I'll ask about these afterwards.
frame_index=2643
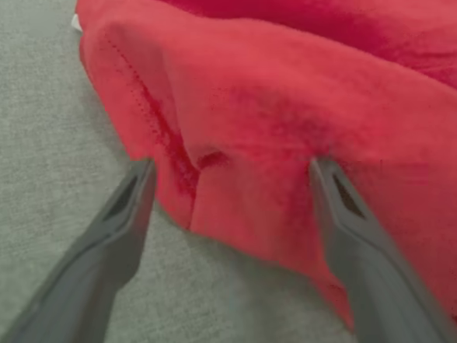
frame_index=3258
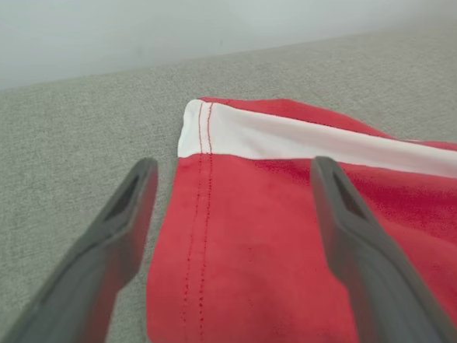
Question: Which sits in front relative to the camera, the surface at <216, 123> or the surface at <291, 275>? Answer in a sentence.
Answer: Measured from the camera, the closer of the surface at <216, 123> and the surface at <291, 275> is the surface at <291, 275>.

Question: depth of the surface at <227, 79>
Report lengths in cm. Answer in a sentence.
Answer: As far as I can tell, the surface at <227, 79> is 29.4 centimeters from the camera.

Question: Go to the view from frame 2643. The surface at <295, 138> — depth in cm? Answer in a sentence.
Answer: The depth of the surface at <295, 138> is 11.0 centimeters.

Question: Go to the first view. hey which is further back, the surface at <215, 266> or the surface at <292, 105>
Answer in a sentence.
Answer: Measured from the camera, the farther of the surface at <215, 266> and the surface at <292, 105> is the surface at <215, 266>.

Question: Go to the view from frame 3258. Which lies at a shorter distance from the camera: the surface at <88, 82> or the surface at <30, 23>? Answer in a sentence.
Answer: Weighing the surface at <88, 82> against the surface at <30, 23> for camera distance, the nearer is the surface at <88, 82>.

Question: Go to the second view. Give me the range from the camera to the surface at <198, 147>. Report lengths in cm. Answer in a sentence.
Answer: The surface at <198, 147> has a depth from the camera of 22.2 centimeters.

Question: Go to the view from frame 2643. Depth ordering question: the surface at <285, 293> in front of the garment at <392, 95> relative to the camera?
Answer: no

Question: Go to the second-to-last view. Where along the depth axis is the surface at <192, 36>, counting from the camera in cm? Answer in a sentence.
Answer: From where the picture was taken, the surface at <192, 36> is about 12.7 centimeters away.

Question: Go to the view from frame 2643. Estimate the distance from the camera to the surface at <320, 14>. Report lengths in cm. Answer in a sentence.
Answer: The distance between the lens and the surface at <320, 14> is 14.0 centimeters.

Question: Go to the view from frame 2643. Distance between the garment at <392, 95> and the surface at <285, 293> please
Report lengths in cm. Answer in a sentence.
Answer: Measured in 3D, the distance from the garment at <392, 95> to the surface at <285, 293> is 7.5 centimeters.

